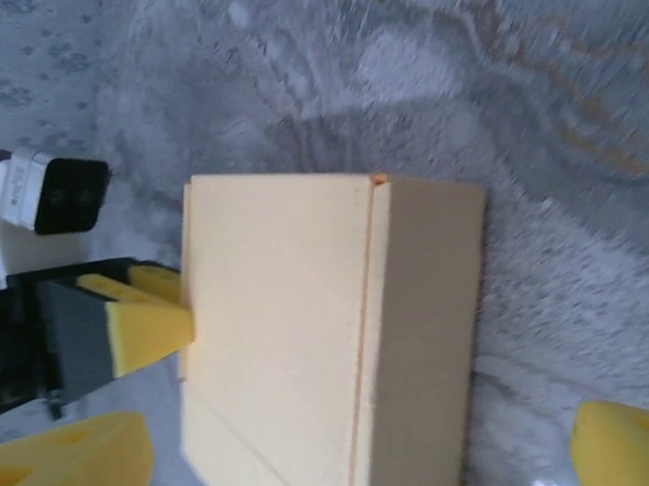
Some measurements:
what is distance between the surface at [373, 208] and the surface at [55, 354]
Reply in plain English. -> ~20.2cm
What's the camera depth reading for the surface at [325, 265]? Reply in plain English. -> Depth: 14.5cm.
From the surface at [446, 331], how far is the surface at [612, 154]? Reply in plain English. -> approx 6.4cm
